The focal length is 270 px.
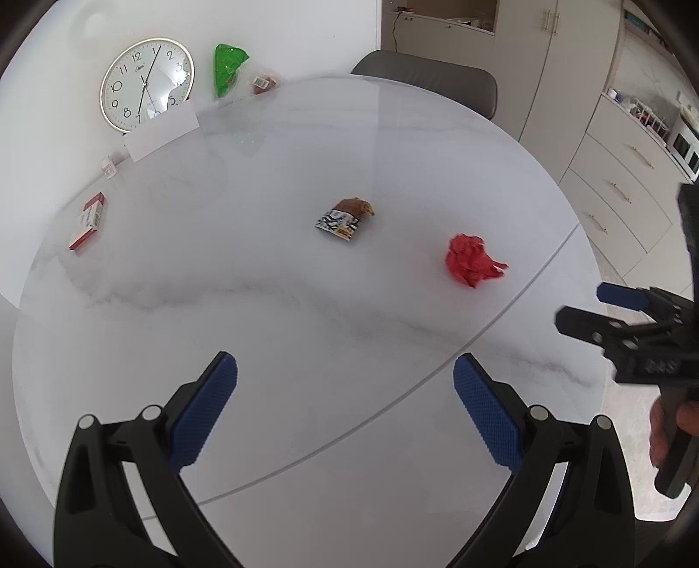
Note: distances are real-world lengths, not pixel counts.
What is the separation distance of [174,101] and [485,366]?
2.574 feet

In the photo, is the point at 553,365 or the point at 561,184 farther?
the point at 561,184

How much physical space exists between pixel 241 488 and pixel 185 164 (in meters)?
0.532

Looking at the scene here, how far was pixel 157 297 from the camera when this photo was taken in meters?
0.272

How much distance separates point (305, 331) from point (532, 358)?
24.2 cm

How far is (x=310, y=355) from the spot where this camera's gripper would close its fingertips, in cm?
11.8

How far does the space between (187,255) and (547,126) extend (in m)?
1.967

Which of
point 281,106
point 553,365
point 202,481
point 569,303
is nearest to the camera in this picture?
point 202,481

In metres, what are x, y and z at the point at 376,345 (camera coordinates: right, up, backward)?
(0.029, -0.057, -0.244)

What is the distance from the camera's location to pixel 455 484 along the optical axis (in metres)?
0.174

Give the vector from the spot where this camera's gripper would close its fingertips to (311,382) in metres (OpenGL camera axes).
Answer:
(-0.029, -0.052, -0.097)

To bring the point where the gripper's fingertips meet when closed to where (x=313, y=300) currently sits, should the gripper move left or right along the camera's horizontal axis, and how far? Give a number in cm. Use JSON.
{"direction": "left", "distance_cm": 3.1}

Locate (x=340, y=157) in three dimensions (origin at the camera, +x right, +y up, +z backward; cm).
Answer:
(-0.7, 20.3, -39.5)

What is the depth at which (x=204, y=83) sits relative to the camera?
18.96 inches

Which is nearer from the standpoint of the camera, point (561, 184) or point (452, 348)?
point (452, 348)

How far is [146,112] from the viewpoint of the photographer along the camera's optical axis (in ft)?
1.342

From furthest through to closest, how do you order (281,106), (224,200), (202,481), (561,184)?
(561,184), (281,106), (224,200), (202,481)

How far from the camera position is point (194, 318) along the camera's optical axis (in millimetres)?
259

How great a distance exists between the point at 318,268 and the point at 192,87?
589 millimetres

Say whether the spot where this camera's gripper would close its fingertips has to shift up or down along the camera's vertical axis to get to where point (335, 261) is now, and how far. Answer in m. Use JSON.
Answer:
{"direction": "up", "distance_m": 0.061}

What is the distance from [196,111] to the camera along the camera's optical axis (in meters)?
0.535

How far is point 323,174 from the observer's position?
37.4 cm

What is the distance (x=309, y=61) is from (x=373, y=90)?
0.246 meters

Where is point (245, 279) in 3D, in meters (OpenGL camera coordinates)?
(-0.110, 0.006, -0.283)

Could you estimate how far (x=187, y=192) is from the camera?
372 mm

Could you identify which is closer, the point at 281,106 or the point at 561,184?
the point at 281,106

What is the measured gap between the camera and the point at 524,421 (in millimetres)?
61
